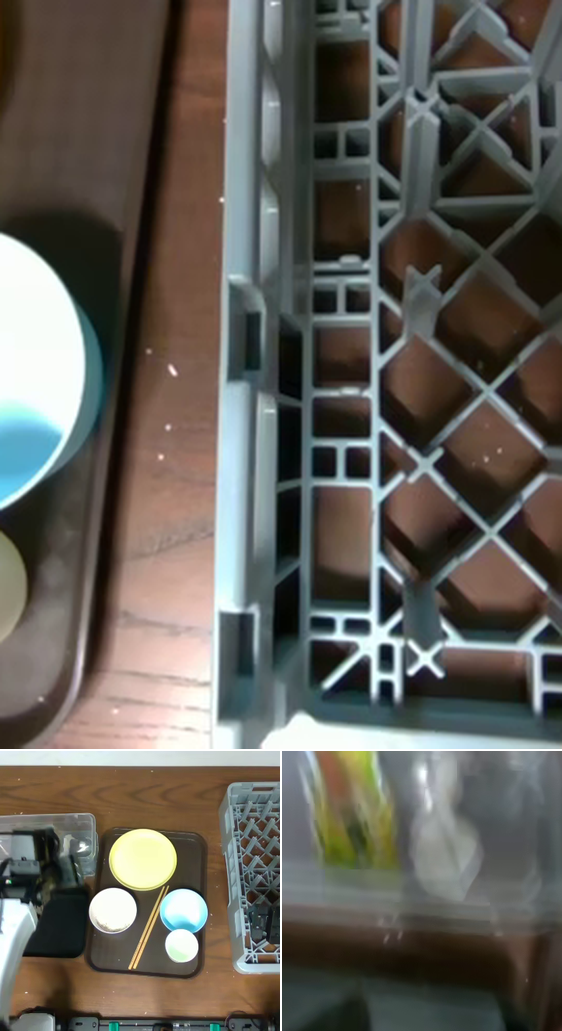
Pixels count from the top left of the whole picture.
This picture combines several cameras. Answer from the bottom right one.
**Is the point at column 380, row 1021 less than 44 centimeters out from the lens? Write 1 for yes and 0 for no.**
1

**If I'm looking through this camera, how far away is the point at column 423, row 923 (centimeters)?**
23.6 centimeters

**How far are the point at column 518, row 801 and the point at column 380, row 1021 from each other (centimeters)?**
18.1 centimeters

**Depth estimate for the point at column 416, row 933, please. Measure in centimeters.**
23.5 centimeters

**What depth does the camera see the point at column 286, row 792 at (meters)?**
0.251 meters

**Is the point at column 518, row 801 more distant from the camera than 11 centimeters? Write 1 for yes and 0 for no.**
1

